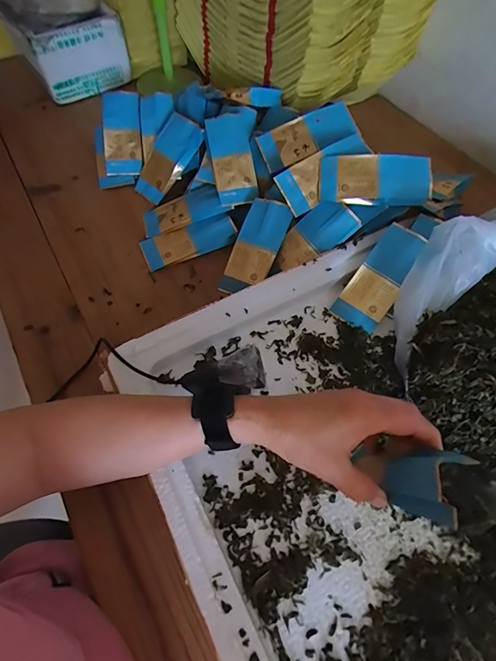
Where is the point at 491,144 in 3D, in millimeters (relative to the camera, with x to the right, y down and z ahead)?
(395, -302, 588)

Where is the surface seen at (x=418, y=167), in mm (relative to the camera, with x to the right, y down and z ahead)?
(202, -194, 430)

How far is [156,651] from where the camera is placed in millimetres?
322

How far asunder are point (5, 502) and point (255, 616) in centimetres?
21.9

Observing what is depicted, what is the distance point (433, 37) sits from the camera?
0.58 meters

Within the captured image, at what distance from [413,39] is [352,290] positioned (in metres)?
0.47

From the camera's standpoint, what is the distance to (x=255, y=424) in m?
0.29

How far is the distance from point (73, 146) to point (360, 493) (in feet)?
3.02

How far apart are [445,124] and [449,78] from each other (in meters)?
0.07

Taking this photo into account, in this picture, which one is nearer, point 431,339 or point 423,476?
point 423,476

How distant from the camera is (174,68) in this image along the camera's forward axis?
28.73 inches

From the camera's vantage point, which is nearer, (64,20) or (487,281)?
(487,281)

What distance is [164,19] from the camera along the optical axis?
2.199ft

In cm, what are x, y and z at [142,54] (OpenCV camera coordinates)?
(-21.0, -55.0, 71.2)

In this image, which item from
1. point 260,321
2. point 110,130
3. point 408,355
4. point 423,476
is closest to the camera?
point 423,476

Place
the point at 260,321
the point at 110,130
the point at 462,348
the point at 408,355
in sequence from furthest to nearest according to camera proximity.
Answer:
1. the point at 110,130
2. the point at 260,321
3. the point at 408,355
4. the point at 462,348

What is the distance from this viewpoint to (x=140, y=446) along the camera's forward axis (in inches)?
12.03

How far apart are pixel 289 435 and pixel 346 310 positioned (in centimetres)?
20.4

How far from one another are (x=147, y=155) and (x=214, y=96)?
5.21 inches

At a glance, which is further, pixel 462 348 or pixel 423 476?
pixel 462 348

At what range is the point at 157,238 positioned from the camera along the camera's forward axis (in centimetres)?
51.2

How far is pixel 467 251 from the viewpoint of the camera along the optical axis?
1.190 ft

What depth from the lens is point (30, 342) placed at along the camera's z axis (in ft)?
1.47
